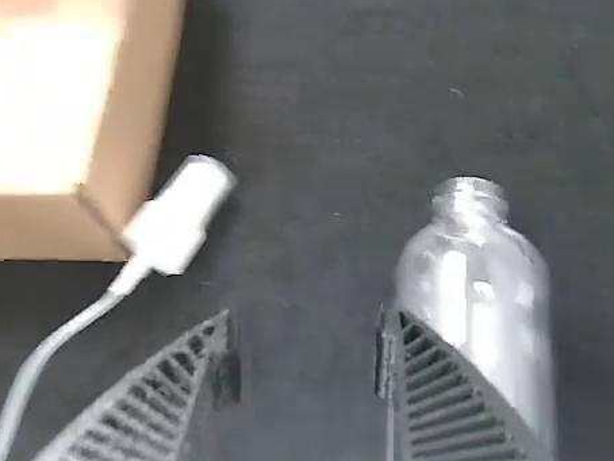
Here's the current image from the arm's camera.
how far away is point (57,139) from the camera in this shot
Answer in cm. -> The distance between the lens and point (57,139) is 26.0 centimetres.
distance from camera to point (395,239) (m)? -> The estimated depth of point (395,239) from the camera is 0.217 metres.
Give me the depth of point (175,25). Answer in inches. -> Point (175,25) lies at roughly 10.7 inches from the camera.
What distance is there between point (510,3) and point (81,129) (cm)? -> The distance of point (510,3) from point (81,129) is about 18.7 centimetres.
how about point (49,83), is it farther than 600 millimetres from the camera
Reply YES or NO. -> NO
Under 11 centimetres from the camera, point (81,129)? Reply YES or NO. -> NO
